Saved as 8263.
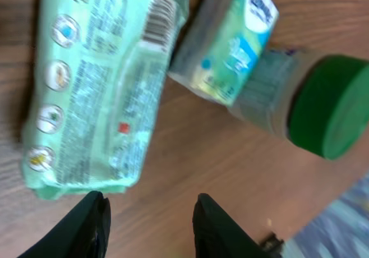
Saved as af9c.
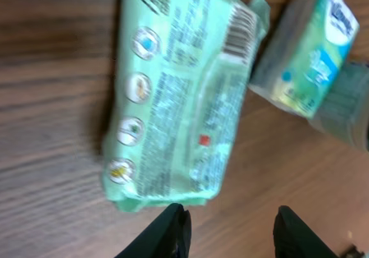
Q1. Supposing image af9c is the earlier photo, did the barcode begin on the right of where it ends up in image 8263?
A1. yes

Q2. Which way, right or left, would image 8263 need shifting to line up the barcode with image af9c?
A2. right

